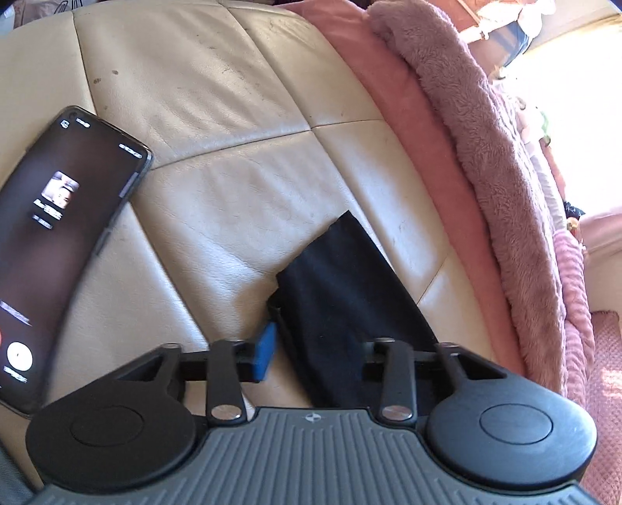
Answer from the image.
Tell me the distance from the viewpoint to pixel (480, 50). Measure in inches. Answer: 51.1
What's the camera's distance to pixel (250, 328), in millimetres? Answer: 158
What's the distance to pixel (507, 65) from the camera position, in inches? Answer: 50.7
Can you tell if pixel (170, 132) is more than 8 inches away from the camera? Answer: no
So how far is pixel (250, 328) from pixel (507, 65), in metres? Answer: 2.175
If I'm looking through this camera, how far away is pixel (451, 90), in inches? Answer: 12.9
